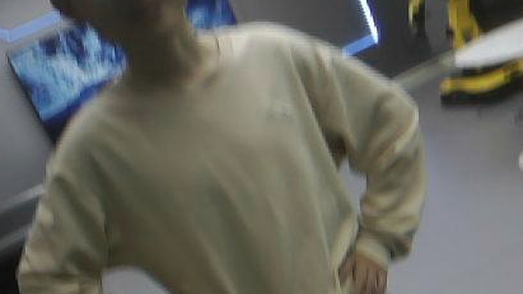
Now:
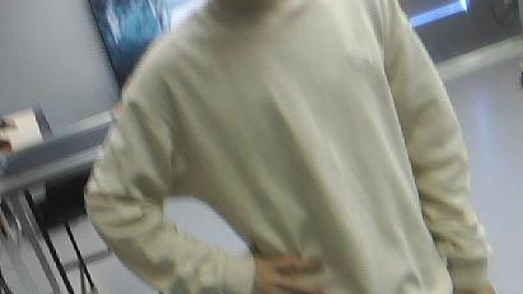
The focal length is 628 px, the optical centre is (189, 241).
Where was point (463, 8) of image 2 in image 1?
[375, 41]
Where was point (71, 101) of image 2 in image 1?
[12, 173]
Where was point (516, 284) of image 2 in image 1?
out of view
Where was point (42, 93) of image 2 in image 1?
out of view
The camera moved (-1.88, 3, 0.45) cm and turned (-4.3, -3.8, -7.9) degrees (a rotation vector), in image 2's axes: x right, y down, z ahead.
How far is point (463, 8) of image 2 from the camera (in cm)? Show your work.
Same point in image 1: (375, 41)
Lens distortion: small
Without the rotation = (375, 41) rotated by (4.3, 3.8, 7.9) degrees = (457, 14)
Parallax in x = 457 − 463 = -6 px, too small to triangulate
Estimated depth ≈ 463.0 cm
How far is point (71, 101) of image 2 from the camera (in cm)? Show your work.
Same point in image 1: (12, 173)
Lens distortion: small
Without the rotation = (12, 173) rotated by (4.3, 3.8, 7.9) degrees = (68, 106)
Parallax in y = 106 − 101 = 5 px, too small to triangulate
Estimated depth ≈ 428.3 cm
